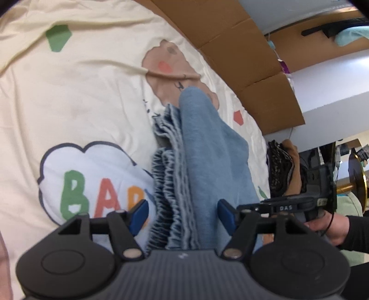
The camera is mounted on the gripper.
Pixel (119, 216) vs pixel (136, 91), which is nearer the lens?
=> Pixel (119, 216)
How far is pixel (41, 120) from where the picture was taken?
=> 4.6 inches
What's the depth of pixel (79, 224) in this frame?
=> 3.0 inches
Can you tell how far pixel (305, 134) is from the camera?
=> 24.5 inches
By what amount is pixel (263, 74) deeper than pixel (156, 136)?
=> 10.0 inches
In three-dimensional space, how far apart are pixel (119, 216) and pixel (79, 224)?
=> 1.0 inches
Checking: how far is pixel (156, 136) from pixel (263, 74)?
=> 18.7 inches
